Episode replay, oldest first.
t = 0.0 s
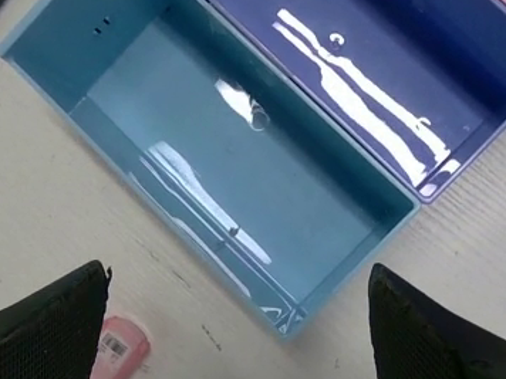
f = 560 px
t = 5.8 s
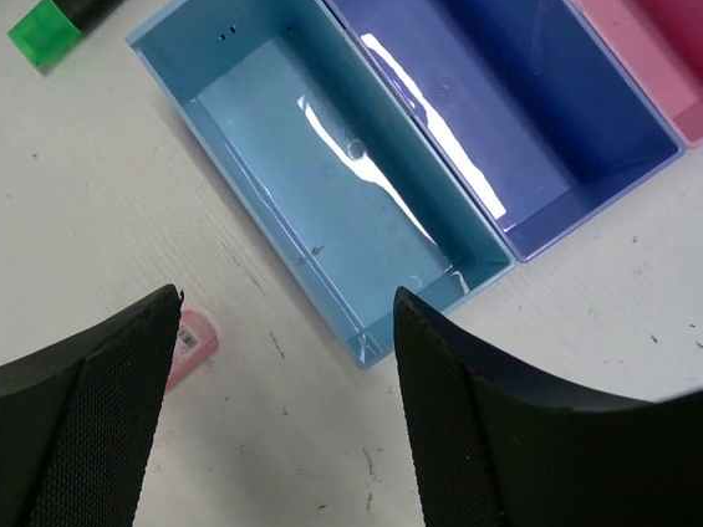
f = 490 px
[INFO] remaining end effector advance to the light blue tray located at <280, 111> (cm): 14.1
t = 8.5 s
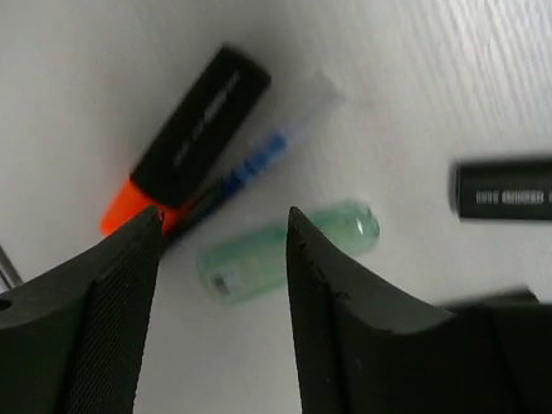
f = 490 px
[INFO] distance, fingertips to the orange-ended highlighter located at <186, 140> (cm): 6.0
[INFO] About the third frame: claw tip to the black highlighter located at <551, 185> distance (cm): 12.3
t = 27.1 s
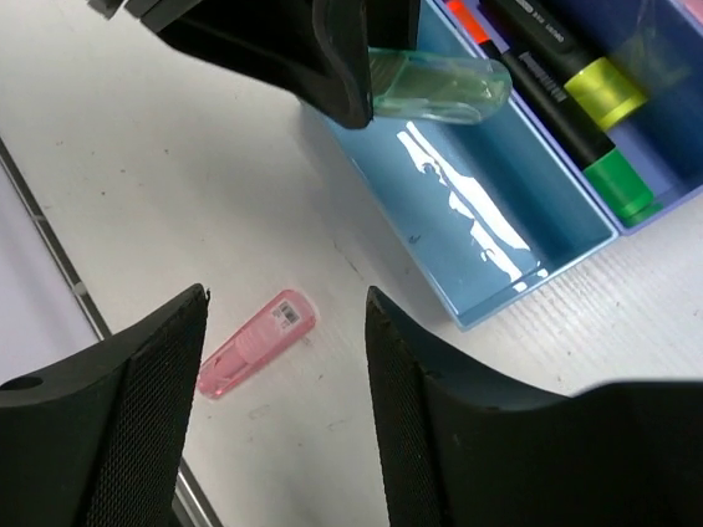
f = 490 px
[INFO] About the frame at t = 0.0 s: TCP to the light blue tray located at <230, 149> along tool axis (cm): 12.5
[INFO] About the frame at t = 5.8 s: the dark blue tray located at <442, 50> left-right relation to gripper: right
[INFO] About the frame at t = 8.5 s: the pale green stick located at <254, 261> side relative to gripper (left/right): right
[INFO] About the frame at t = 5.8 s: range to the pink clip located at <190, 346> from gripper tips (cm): 12.9
